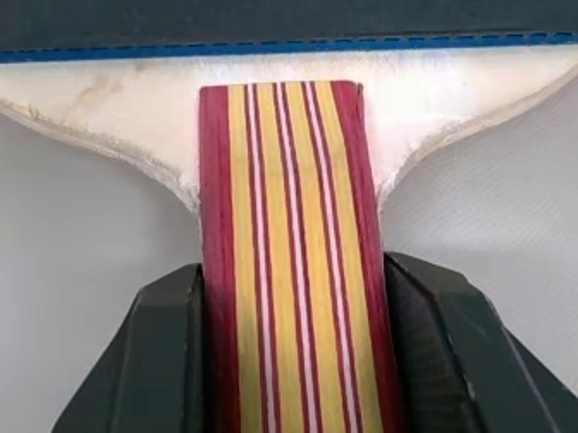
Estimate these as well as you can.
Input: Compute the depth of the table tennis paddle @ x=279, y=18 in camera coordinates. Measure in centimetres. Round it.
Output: 12 cm
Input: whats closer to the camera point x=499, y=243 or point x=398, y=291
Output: Point x=398, y=291
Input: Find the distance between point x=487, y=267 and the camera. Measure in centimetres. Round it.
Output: 12 cm
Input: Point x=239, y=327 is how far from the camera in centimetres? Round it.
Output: 8 cm
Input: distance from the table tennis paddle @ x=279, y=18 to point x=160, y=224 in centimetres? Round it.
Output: 4 cm
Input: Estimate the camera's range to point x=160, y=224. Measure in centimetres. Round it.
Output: 12 cm
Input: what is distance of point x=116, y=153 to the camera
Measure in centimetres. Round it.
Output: 11 cm
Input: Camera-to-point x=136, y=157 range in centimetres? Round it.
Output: 11 cm
